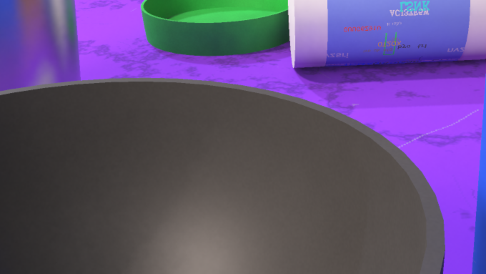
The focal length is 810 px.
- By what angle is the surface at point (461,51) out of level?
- Approx. 50°.
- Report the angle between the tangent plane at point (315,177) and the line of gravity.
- Approx. 6°.
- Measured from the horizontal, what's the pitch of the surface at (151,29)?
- Approx. 84°.
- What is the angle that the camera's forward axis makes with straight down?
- Approx. 66°.
